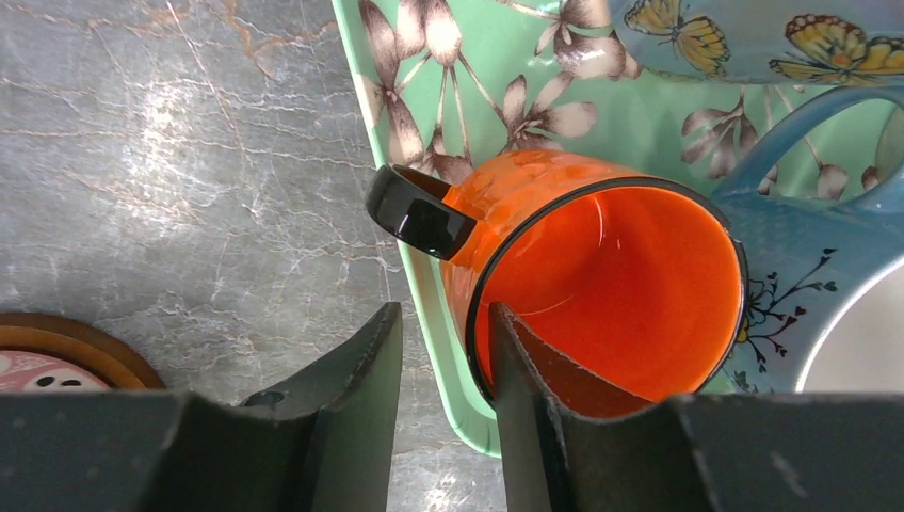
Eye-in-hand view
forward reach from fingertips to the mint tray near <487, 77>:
9.4 centimeters
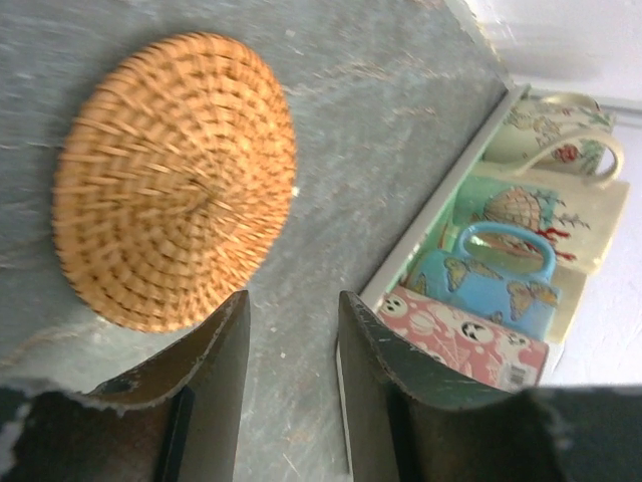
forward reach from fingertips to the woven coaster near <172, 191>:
1.6 centimeters
